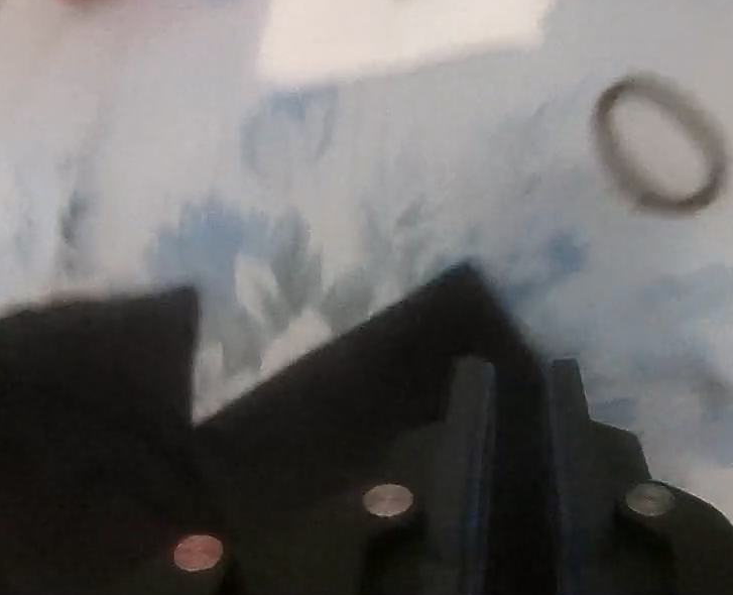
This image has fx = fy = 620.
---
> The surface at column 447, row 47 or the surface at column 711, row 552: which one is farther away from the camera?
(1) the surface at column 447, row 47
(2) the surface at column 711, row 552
(1)
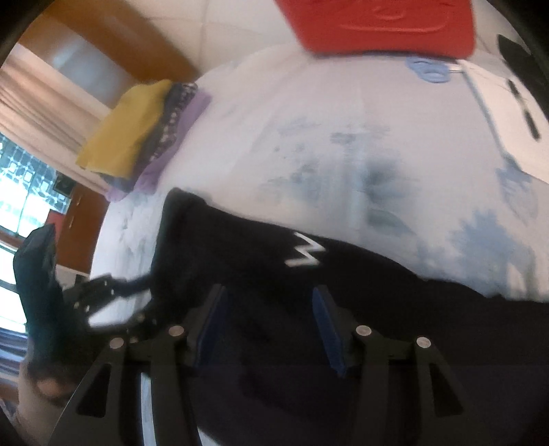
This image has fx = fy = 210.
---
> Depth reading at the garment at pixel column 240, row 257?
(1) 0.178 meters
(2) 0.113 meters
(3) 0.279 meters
(1)
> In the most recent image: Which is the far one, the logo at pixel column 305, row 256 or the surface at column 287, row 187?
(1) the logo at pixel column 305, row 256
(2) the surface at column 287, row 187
(2)
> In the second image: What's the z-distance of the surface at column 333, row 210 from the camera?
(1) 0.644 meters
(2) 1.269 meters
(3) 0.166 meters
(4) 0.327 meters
(3)
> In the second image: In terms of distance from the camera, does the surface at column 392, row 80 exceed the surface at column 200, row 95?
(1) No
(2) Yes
(1)
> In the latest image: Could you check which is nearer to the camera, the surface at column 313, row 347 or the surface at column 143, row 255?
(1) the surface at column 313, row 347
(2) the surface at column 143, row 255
(1)
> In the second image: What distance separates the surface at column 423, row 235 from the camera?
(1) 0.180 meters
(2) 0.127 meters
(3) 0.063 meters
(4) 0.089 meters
(2)
